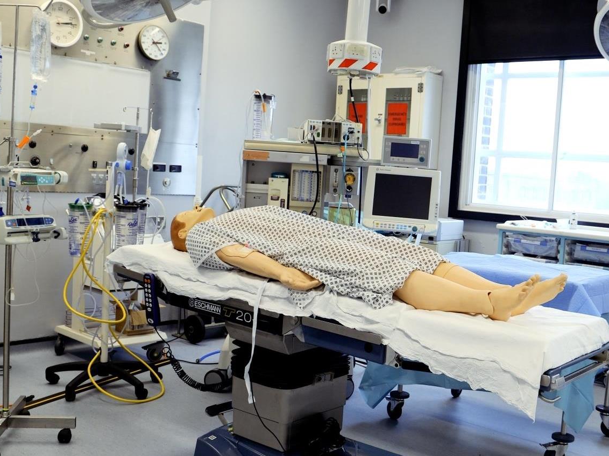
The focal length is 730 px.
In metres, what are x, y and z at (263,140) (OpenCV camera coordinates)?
(-0.21, -0.45, 3.71)

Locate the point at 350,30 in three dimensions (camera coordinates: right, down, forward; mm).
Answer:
(224, -957, 3509)

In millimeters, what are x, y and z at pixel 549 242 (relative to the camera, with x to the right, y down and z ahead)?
(1561, 92, 4525)

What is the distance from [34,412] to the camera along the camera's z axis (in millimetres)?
3284

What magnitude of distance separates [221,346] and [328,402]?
6.32 ft

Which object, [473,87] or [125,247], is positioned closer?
[125,247]

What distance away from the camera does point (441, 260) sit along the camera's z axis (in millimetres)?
2525

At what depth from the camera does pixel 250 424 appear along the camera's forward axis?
8.71ft

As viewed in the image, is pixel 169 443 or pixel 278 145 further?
pixel 278 145

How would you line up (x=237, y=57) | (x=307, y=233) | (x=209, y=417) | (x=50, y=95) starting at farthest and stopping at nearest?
(x=237, y=57), (x=50, y=95), (x=209, y=417), (x=307, y=233)

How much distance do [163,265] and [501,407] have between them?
1.89 meters

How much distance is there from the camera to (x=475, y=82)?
5529 mm

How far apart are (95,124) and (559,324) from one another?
126 inches

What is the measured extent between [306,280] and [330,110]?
3.91 m

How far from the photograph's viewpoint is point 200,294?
258cm

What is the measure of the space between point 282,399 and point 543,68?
12.4 feet

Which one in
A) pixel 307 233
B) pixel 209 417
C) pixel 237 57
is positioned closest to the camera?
pixel 307 233

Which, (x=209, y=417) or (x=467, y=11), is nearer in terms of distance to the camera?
(x=209, y=417)

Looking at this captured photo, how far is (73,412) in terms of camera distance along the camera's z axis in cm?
332

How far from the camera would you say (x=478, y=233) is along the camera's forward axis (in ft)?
18.0

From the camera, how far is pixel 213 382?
336cm

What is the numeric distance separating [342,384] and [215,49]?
10.1 ft

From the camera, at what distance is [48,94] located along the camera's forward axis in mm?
4195
